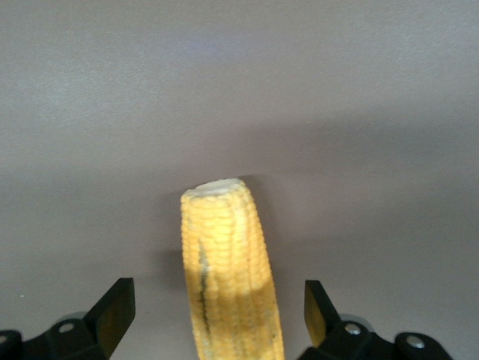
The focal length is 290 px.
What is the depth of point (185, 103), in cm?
16.0
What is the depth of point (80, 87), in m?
0.159
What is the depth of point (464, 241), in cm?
17.8
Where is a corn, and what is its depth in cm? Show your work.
Location: (233, 305)
Opposite edges: (185, 279), (269, 267)
Size in the image = sqrt((269 - 185)**2 + (279 - 267)**2) = 85 px
Real size ~ 4.3 cm
Distance from the camera = focal length * real size / size in the image = 290 * 4.3 / 85 = 14.7 cm
